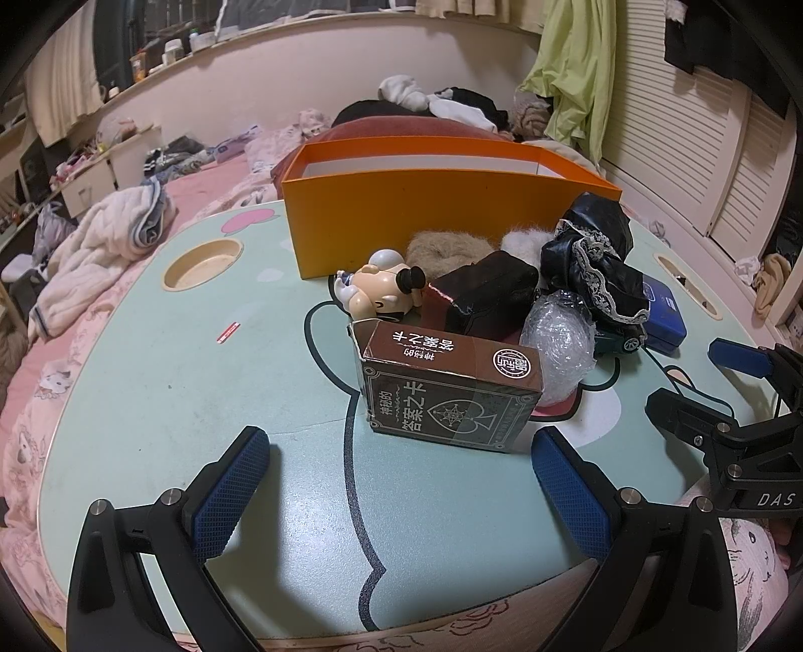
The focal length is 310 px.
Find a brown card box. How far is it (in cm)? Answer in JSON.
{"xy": [446, 391], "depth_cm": 9.3}
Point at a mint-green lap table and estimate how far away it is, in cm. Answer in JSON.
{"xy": [150, 391], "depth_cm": 12.8}
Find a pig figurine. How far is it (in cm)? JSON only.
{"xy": [377, 290], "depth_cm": 14.2}
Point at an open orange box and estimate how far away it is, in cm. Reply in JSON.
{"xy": [441, 210], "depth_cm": 16.7}
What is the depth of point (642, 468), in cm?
9.9
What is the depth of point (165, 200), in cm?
63.3
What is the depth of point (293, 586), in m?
0.075
